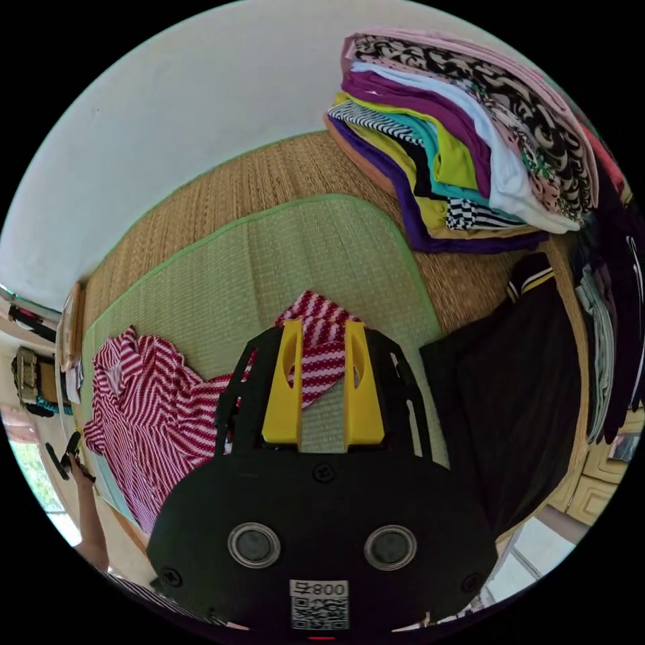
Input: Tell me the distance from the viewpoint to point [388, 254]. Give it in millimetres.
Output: 178 millimetres.
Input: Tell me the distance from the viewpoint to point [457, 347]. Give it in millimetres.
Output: 143 millimetres.
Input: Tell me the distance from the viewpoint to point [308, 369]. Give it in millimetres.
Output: 161 millimetres.
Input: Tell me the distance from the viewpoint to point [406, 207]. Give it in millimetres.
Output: 154 millimetres.
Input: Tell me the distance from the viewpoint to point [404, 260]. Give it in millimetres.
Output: 176 millimetres.
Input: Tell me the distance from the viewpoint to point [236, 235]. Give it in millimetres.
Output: 207 millimetres.
